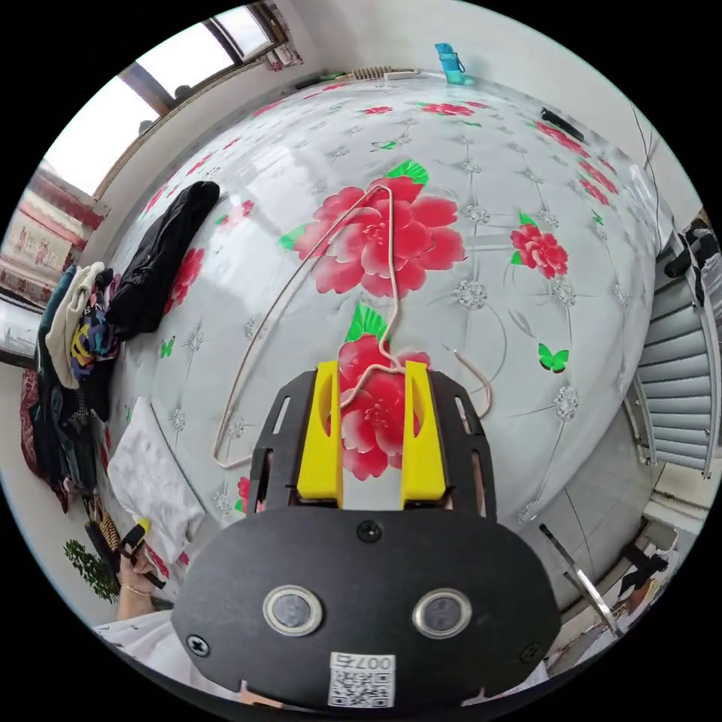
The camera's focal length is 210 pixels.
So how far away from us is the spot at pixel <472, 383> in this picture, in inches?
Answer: 5.9
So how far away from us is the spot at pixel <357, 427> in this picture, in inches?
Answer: 6.8
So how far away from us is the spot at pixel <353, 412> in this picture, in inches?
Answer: 6.9
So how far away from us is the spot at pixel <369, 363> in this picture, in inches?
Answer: 7.0
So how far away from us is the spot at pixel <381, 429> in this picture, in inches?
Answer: 6.6
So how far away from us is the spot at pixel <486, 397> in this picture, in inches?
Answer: 5.7
